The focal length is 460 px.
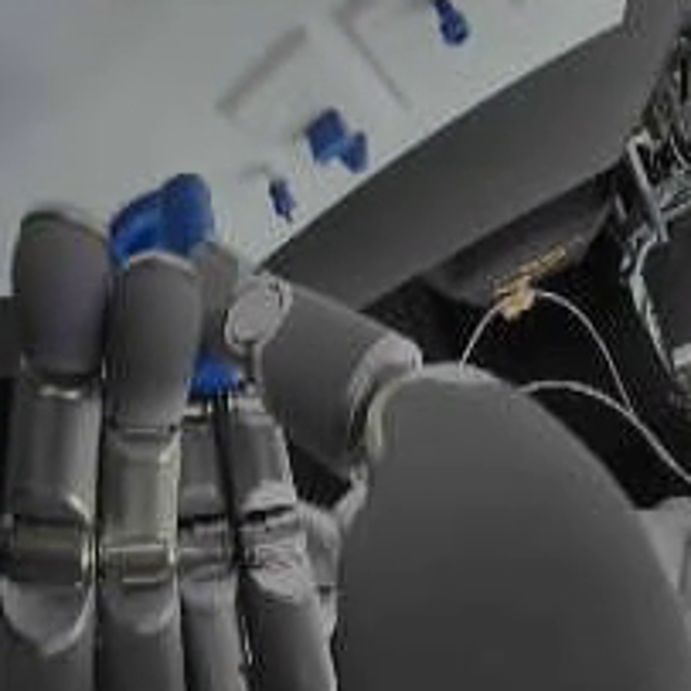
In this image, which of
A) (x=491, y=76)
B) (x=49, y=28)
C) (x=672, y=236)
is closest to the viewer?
(x=49, y=28)

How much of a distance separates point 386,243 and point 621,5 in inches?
13.40

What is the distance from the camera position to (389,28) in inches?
8.38

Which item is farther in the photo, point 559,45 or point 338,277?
point 338,277

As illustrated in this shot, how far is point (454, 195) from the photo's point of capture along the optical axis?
1.659 ft

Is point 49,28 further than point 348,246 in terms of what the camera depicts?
No

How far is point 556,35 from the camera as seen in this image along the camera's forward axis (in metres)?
0.268

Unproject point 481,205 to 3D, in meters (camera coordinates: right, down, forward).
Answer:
(0.178, -0.151, 0.587)

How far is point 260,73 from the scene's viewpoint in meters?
0.205

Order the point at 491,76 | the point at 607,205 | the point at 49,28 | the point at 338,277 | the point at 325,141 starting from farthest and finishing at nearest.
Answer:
the point at 607,205 → the point at 338,277 → the point at 491,76 → the point at 325,141 → the point at 49,28

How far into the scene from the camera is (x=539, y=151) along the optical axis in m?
0.477

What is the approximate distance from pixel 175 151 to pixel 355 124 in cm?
11.2

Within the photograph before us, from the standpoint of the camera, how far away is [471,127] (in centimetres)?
36.4

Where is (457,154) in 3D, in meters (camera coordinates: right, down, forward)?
(0.102, -0.142, 0.407)

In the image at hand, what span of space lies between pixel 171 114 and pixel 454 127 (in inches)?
9.15

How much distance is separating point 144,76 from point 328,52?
8.8cm

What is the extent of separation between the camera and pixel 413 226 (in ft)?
1.783

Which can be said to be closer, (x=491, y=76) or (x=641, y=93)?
(x=491, y=76)

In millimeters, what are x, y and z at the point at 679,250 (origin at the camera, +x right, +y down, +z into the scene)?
(935, -250, 1100)

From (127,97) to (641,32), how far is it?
0.371m

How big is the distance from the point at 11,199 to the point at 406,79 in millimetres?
218

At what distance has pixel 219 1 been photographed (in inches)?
6.27

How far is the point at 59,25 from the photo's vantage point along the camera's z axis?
0.130m
